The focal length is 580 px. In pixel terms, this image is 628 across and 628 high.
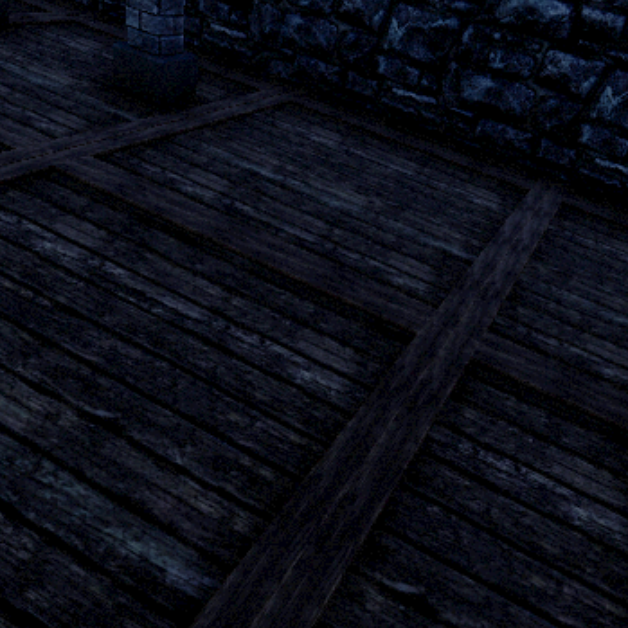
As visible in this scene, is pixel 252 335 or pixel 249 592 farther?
pixel 252 335

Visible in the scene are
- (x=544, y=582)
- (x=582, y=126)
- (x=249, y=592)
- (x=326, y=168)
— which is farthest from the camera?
(x=582, y=126)

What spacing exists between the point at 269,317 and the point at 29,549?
1584 mm

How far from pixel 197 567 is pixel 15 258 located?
204cm

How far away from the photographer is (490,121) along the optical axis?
235 inches

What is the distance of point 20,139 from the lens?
4.24 meters

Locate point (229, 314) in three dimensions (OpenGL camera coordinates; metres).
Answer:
(-0.43, -0.01, -3.03)

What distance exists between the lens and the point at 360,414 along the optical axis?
2511 mm

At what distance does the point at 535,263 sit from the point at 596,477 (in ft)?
6.81

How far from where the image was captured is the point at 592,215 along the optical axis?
5.23m

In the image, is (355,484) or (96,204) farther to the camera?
(96,204)

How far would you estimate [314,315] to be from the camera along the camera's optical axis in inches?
124

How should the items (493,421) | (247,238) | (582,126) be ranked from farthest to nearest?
1. (582,126)
2. (247,238)
3. (493,421)

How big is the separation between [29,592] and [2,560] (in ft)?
0.49

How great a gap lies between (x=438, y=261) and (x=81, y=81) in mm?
3811

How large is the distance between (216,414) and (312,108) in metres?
4.57

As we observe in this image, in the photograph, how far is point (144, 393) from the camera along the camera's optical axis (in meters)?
2.47

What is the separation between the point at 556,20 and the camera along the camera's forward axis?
17.7 feet

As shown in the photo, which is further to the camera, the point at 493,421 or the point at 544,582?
the point at 493,421

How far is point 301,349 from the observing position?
288cm

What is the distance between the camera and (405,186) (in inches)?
197

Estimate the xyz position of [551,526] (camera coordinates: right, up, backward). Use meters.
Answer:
(0.96, -0.86, -2.20)

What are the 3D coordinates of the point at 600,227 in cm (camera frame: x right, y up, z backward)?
(255, 75, -505)
